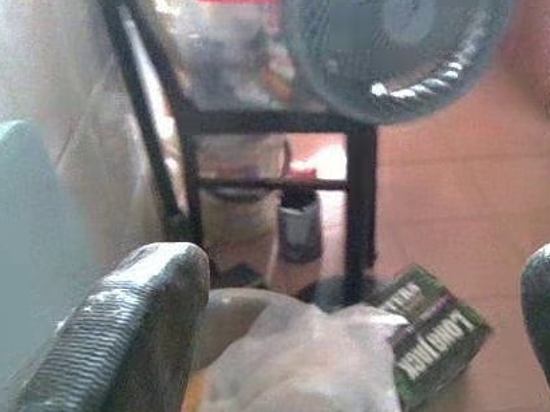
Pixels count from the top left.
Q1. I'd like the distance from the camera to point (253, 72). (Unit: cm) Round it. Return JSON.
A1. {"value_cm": 94}

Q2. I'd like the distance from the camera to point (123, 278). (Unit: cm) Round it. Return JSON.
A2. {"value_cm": 8}

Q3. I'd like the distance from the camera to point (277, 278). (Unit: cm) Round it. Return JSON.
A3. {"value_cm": 119}

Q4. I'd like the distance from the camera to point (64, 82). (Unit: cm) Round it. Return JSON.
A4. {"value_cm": 74}

